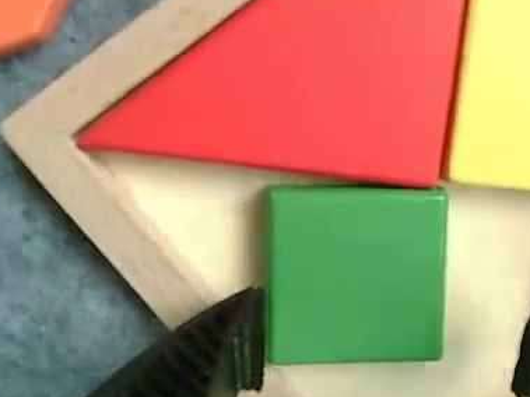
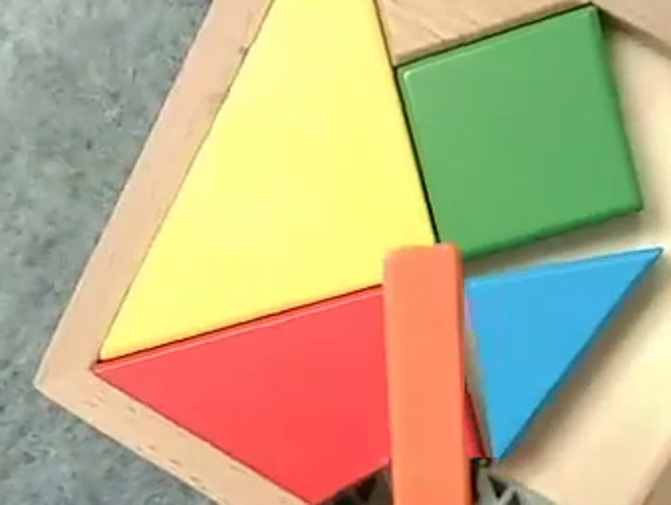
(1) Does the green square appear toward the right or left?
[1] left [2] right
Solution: [2]
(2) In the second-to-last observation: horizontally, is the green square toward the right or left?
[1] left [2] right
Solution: [2]
